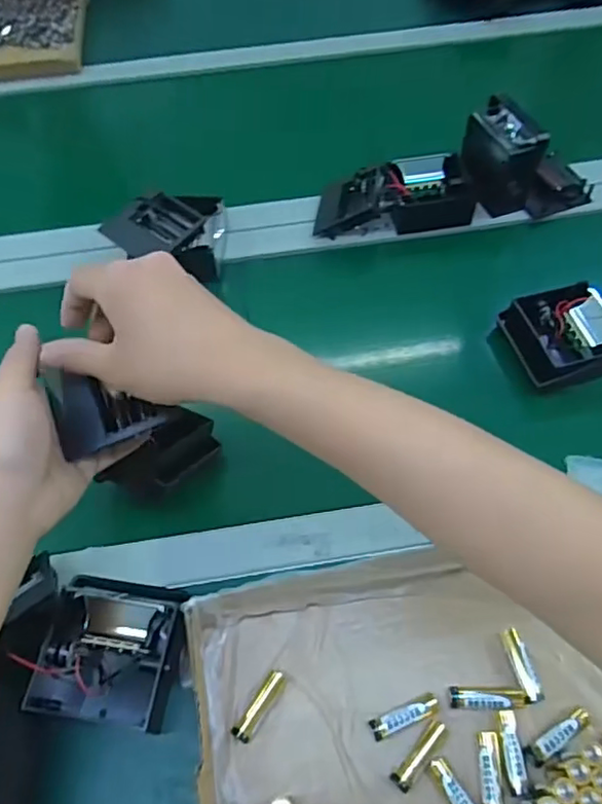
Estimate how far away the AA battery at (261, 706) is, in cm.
41.6
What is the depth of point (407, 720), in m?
0.408
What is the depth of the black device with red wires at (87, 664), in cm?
43.0
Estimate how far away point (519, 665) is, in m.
0.421
